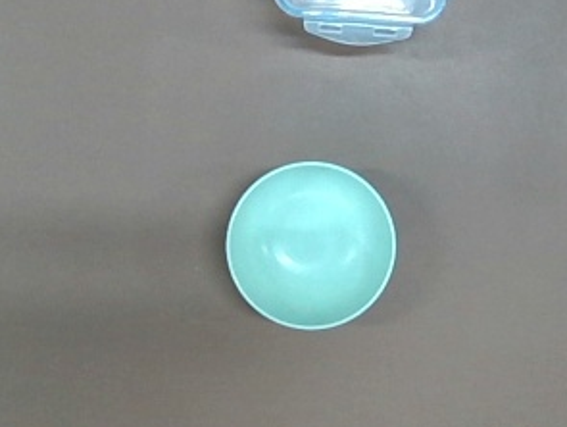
**Question:** What's the depth to the point at (458,214)?
**Answer:** around 24.9 inches

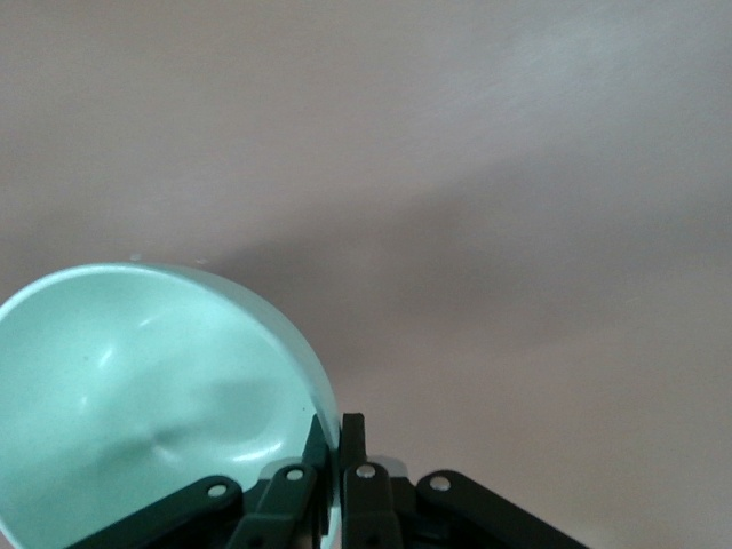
**Question:** What's the depth to the point at (307,297)?
**Answer:** around 13.8 inches

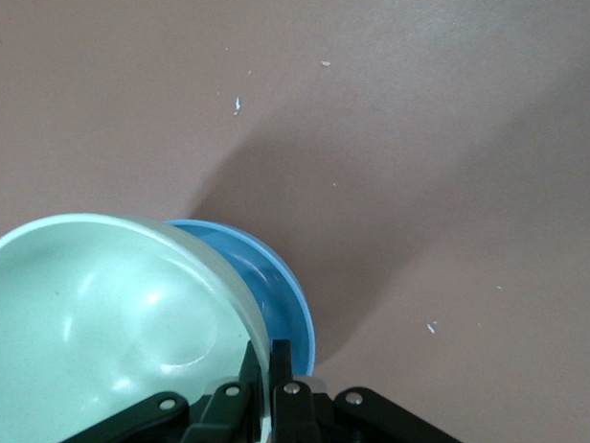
**Question:** What's the depth to the point at (416,364)?
**Answer:** around 9.4 inches

